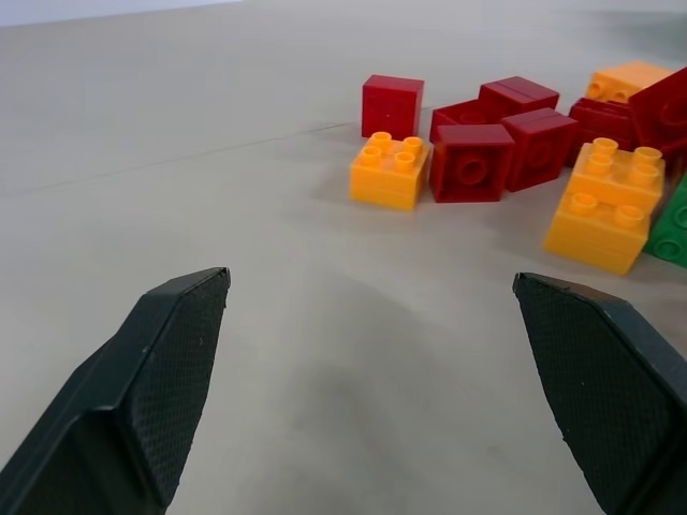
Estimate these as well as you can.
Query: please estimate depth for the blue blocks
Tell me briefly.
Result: I can't see the blue blocks here.
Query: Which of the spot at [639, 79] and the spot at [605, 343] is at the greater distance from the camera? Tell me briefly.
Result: The spot at [639, 79], by depth.
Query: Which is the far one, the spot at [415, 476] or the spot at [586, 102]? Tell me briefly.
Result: Looks like the spot at [586, 102].
